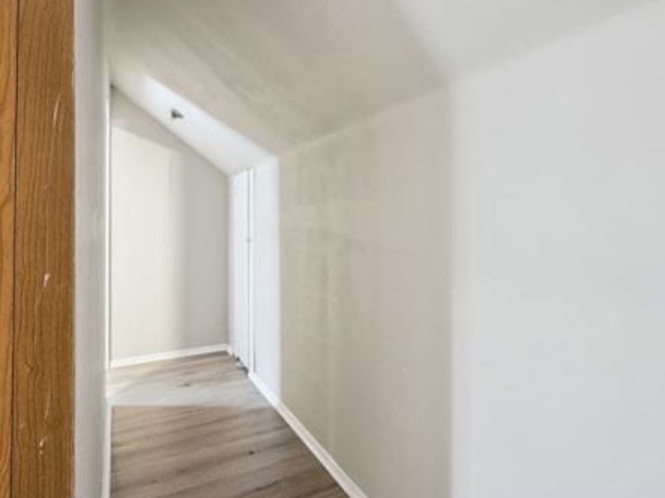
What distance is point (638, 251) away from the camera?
86cm

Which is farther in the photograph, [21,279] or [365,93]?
[365,93]

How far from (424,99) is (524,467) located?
4.03 ft

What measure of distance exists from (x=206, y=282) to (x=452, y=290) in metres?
3.76

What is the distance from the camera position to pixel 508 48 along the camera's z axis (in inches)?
43.4

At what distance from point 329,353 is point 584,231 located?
1666mm

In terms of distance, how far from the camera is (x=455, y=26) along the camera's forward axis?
1129 mm

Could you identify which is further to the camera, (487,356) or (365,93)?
(365,93)

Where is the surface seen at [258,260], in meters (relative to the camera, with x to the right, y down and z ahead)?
(-0.58, 0.09, 3.62)

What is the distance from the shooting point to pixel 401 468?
1768 mm

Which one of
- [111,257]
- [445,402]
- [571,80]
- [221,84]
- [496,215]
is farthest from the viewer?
[111,257]

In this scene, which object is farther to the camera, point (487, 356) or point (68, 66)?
point (487, 356)

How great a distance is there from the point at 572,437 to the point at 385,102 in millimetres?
1306

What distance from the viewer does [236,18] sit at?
1.67m

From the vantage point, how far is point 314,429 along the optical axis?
2617mm

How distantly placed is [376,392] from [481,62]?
1436 mm

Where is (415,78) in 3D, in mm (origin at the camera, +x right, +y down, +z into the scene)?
(292, -595, 1431)

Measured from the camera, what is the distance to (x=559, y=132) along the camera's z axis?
1020mm

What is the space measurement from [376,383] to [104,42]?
1.94 metres

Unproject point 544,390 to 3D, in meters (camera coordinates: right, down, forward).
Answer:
(0.57, 0.38, 1.10)

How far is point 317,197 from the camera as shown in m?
2.44

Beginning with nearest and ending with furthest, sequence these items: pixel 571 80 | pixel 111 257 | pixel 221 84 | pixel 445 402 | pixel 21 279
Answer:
pixel 21 279 → pixel 571 80 → pixel 445 402 → pixel 221 84 → pixel 111 257

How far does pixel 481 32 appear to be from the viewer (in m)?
1.10
